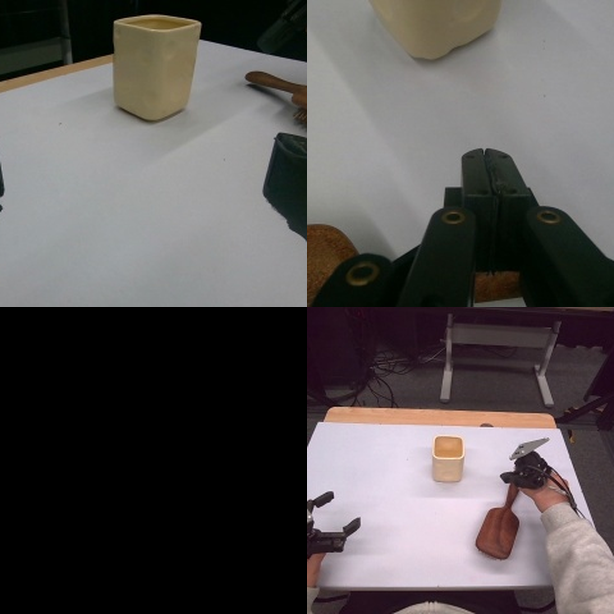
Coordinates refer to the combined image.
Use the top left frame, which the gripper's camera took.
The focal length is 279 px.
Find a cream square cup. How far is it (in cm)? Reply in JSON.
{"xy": [155, 63], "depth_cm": 30.0}
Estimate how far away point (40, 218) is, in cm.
22.2
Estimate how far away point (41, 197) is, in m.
0.241
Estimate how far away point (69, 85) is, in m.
0.459
